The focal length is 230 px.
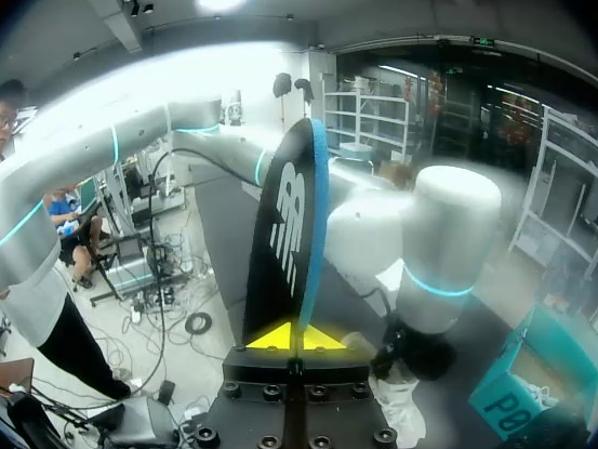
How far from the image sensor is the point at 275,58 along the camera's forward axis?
3.780m

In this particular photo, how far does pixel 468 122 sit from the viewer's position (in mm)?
3584

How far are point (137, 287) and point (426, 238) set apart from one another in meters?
2.087

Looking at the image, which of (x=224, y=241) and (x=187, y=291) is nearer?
(x=224, y=241)

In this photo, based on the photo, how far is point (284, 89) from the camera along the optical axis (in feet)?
13.173

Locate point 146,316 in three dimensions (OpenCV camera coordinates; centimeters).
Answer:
(-120.5, 70.0, 139.6)

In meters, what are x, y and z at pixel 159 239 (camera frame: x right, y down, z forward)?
(-1.475, 0.139, 2.092)

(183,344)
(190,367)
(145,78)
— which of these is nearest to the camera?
(190,367)

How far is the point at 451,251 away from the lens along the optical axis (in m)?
0.178

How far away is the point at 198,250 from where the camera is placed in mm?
2043

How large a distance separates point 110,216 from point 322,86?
4750 mm

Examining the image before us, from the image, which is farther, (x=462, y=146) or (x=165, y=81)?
(x=462, y=146)

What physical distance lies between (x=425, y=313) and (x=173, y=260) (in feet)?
6.884

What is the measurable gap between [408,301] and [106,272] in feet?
6.873

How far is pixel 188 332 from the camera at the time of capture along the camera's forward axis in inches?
51.88

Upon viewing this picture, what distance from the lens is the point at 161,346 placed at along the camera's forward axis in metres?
1.191

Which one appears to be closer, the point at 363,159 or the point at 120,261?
the point at 120,261

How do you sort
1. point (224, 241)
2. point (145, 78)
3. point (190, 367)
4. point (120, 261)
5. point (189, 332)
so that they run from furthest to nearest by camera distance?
point (145, 78) > point (120, 261) > point (189, 332) > point (190, 367) > point (224, 241)

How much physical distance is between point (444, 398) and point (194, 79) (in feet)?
15.637

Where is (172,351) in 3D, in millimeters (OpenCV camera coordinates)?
(-848, 824, 1176)

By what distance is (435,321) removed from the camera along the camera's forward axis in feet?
0.716

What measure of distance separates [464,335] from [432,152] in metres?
3.533

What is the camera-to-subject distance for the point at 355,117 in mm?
4239
